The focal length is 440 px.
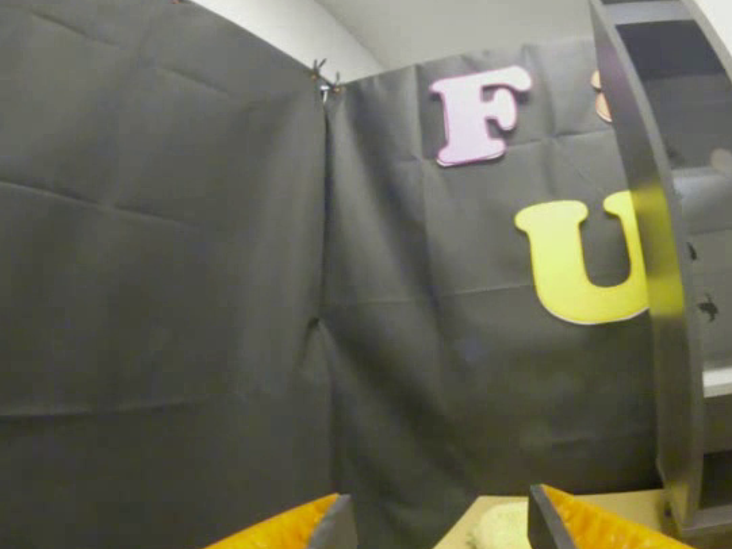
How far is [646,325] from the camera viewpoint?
809 mm

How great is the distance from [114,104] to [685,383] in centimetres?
117.3

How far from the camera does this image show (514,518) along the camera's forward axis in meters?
0.591

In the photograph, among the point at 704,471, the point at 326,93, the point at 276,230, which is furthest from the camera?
the point at 326,93

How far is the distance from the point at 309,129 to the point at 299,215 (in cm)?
38.5

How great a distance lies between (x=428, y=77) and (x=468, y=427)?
1247mm

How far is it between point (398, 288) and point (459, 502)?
697 mm

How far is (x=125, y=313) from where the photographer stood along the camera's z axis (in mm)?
727

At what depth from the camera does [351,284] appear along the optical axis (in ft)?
3.855

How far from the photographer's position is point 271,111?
1210mm

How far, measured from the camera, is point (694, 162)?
2.212 ft

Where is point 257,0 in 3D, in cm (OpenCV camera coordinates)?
(-62.4, -154.8, 169.2)

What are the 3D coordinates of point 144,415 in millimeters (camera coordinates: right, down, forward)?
(-439, 298, 702)

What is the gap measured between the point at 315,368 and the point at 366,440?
26.4cm

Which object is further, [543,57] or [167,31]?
[543,57]

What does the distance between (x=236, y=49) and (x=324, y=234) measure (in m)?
0.725

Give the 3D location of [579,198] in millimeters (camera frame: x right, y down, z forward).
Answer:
(527, -222, 953)

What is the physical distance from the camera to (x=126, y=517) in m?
0.579

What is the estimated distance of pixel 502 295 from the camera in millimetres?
985

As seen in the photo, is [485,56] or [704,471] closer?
[704,471]

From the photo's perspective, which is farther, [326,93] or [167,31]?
[326,93]

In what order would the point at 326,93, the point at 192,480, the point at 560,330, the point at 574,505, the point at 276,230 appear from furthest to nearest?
1. the point at 326,93
2. the point at 276,230
3. the point at 560,330
4. the point at 192,480
5. the point at 574,505

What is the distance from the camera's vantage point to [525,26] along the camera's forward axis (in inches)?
94.01
